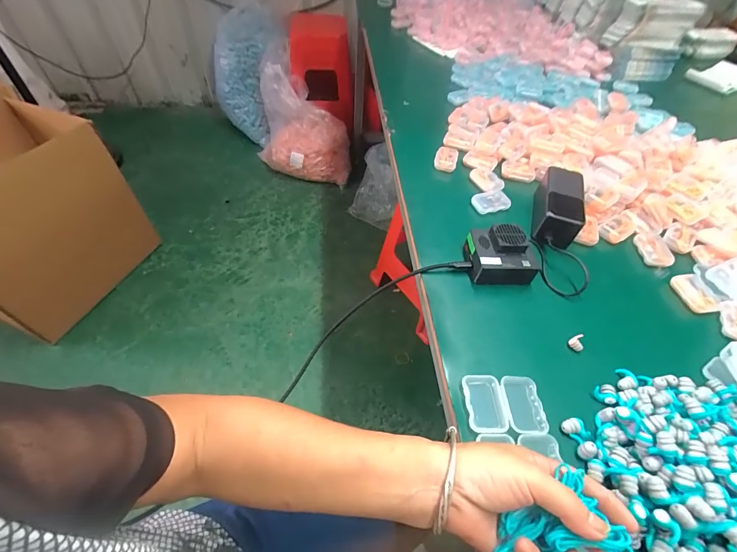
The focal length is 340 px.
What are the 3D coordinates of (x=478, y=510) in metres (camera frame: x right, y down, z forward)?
(0.073, 0.157, 0.229)

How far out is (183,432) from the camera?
0.846 feet

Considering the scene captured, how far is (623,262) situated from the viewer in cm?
49.3

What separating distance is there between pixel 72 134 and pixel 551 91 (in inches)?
57.58

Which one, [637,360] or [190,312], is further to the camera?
[190,312]

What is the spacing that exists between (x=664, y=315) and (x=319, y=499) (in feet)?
1.540

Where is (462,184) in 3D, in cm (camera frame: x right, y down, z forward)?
(15.6, -15.3, 57.3)

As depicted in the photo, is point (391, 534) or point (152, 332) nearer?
point (391, 534)

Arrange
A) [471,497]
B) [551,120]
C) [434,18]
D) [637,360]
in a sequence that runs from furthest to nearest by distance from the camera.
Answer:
[434,18] > [551,120] > [637,360] > [471,497]

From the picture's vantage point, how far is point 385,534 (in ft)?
1.306

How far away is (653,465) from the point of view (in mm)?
296

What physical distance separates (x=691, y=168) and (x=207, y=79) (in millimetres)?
2557

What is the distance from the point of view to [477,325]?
408 millimetres

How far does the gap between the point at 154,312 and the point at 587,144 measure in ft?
4.552

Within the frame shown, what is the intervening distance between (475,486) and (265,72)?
1985mm

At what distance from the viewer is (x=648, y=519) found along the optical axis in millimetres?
274

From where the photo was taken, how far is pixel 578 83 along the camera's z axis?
76.5 cm

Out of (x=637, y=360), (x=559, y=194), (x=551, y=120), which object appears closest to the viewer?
(x=637, y=360)

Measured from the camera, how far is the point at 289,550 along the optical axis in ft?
1.261

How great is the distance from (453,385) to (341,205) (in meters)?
1.366

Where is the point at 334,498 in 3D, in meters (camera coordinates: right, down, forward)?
(-0.025, 0.161, 0.248)

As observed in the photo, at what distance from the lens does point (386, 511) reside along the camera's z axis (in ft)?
0.796

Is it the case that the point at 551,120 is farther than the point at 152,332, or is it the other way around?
the point at 152,332
